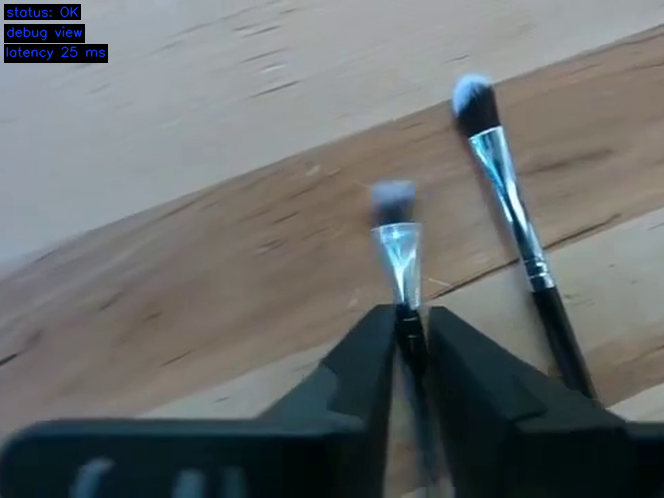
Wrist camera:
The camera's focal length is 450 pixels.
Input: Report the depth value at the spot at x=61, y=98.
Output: Roughly 3.9 inches.
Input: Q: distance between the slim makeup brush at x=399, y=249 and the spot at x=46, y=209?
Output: Best guess: 3.0 inches.
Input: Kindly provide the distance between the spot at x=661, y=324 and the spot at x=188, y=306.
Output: It comes to 4.4 inches.
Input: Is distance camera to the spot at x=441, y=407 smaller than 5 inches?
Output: Yes.
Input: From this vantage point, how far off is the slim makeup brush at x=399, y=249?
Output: I'd say 4.0 inches.
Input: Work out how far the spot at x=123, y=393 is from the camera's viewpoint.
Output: It's 4.1 inches away.
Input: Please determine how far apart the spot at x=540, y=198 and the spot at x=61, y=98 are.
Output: They're about 4.2 inches apart.
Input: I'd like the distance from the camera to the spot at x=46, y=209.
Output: Around 4.0 inches.
